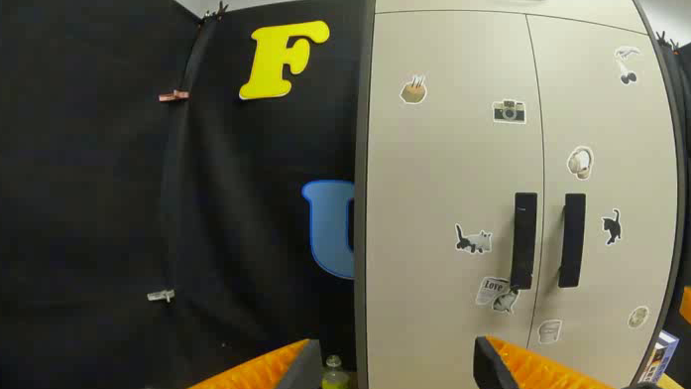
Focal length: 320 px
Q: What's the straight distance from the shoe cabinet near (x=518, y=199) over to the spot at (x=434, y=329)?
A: around 250 mm
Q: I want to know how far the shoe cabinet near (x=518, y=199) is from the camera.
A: around 356 mm
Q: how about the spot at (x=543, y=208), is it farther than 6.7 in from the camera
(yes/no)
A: yes
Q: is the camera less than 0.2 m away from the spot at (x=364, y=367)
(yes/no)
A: no
